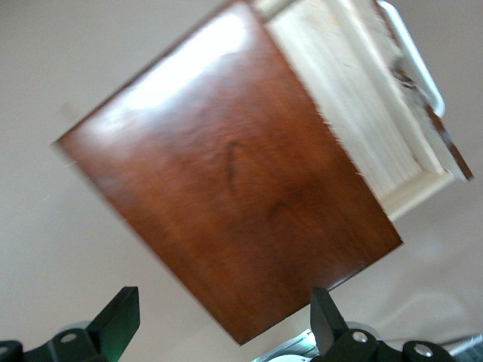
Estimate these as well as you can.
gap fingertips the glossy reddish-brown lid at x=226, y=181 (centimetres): 18.1
